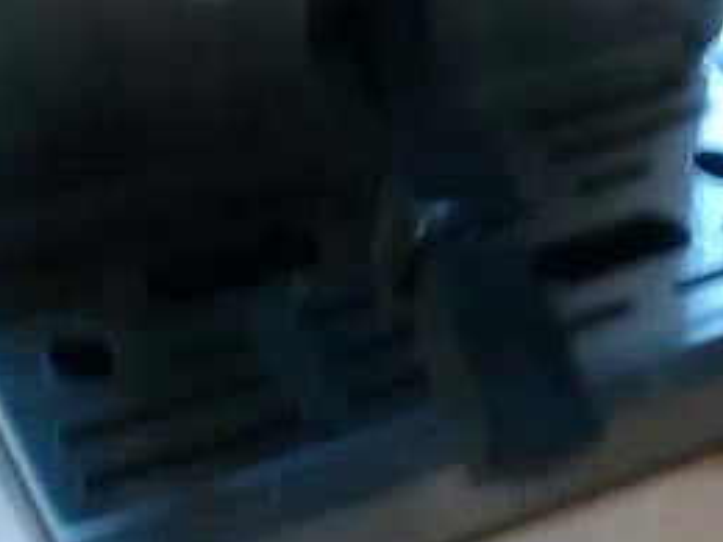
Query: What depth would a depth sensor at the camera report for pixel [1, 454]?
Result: 0.424 m
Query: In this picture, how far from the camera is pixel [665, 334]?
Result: 0.492 m
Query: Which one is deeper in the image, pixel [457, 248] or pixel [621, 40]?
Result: pixel [621, 40]
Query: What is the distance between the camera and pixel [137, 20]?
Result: 0.449 m
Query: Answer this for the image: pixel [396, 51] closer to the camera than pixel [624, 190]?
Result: yes
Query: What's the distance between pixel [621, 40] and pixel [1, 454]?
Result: 0.264 m
